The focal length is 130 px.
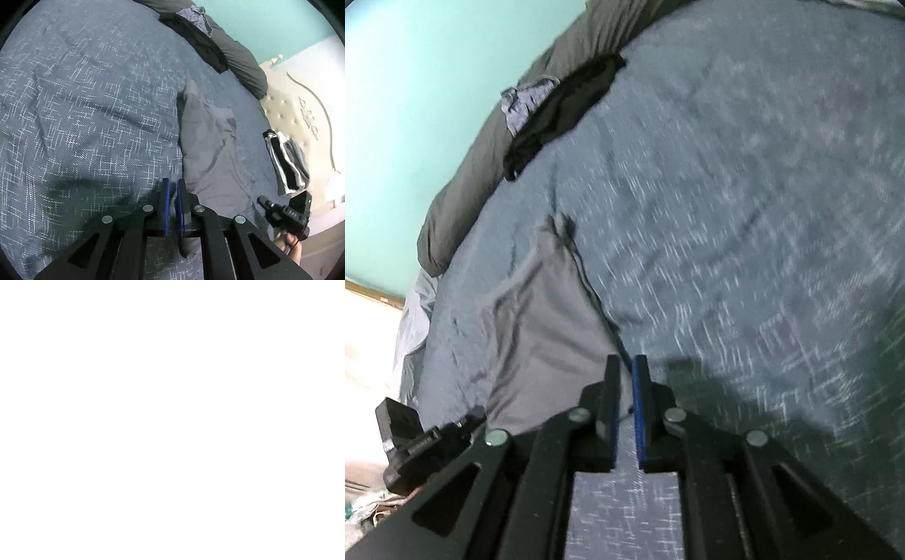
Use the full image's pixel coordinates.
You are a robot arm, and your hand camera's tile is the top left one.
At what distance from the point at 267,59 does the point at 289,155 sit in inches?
42.58

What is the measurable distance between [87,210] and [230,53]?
0.946 m

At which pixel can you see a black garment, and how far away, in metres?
(193, 36), 0.418 metres

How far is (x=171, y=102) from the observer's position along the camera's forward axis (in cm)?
17.7

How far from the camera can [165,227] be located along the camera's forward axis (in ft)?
0.225

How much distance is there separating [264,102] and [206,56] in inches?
31.96

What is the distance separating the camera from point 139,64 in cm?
16.2

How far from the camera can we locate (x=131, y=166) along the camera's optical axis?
12.0 centimetres

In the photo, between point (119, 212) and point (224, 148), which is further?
point (224, 148)

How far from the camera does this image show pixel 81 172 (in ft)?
0.271

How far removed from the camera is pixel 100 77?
0.112 meters

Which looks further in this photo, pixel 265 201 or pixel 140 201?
pixel 265 201

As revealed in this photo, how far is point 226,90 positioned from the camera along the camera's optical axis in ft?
1.432

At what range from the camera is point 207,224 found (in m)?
0.064

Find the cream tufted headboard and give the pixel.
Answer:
[302,112]

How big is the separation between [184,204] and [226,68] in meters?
0.721

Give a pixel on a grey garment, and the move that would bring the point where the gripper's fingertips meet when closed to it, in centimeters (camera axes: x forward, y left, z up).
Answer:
(207, 151), offset (5.8, -4.7, 3.0)

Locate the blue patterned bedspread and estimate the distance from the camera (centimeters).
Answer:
[85, 118], 9.4 centimeters

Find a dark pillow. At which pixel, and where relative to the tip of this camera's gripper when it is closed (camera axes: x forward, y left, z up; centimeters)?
[241,60], offset (54.3, -45.3, 62.2)

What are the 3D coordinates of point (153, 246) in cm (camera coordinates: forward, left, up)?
(10.0, 2.0, -9.4)

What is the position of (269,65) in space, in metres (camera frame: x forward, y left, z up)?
(0.890, -0.960, 0.827)
